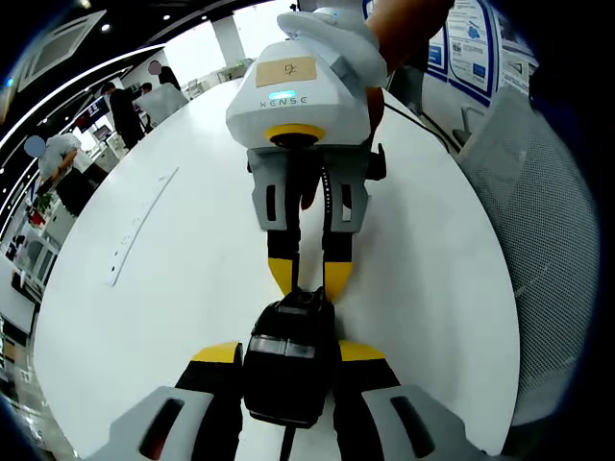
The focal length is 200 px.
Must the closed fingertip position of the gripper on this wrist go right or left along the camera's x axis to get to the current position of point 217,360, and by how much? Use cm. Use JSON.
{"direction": "left", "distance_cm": 4.0}

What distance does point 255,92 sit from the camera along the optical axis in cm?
6.3

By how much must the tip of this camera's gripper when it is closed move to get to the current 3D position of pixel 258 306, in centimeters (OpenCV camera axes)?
(-3.9, 0.3, 7.0)

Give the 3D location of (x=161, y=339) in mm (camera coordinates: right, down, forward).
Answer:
(-151, 109, 176)

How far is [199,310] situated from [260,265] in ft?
0.273

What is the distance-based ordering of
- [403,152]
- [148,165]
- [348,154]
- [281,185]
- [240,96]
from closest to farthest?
[240,96] < [348,154] < [281,185] < [403,152] < [148,165]

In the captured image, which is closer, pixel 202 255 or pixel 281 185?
pixel 281 185

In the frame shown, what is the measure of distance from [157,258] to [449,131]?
9.480 ft

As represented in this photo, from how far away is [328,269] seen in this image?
6.18 inches

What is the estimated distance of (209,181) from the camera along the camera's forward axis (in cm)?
32.1

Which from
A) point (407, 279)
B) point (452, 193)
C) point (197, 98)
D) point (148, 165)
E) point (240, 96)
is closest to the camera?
point (240, 96)

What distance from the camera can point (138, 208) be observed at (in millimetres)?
333

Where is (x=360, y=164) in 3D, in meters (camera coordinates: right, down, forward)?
(0.044, -0.053, 0.128)

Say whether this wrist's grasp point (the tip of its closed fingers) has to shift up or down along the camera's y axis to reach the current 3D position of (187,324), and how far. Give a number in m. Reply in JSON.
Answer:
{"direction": "down", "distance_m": 0.028}

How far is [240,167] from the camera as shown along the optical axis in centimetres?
32.6

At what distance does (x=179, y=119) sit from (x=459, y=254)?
108.6 centimetres

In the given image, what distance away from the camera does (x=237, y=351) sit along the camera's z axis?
0.091 m

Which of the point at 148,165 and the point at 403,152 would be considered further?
the point at 148,165

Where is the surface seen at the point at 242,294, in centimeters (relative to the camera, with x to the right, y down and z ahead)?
(-5.3, 5.2, 19.5)

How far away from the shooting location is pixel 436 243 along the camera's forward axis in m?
0.189

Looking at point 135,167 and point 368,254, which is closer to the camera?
point 368,254

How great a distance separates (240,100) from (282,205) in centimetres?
9.4

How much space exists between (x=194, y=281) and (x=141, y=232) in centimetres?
18.0

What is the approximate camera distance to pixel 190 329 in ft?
0.591

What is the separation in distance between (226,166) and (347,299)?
0.994ft

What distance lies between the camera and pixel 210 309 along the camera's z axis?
0.190m

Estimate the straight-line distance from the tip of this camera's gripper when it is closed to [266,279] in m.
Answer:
0.094
